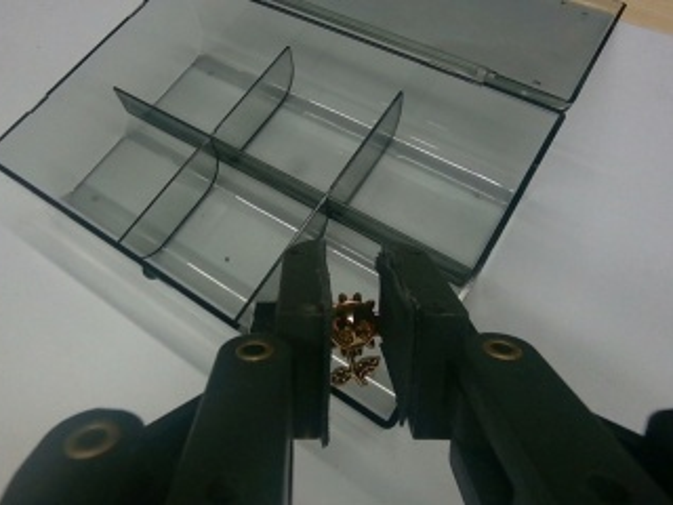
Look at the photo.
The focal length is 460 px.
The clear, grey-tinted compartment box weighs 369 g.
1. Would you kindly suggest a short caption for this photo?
Gripper holding a trinket over a divided box
2. please estimate depth for the box at (457, 179)
about 0.198m
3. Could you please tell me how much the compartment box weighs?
369 g
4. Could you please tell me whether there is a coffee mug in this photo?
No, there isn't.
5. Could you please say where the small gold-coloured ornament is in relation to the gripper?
The gold-coloured ornament is between the two black jaws of the gripper.
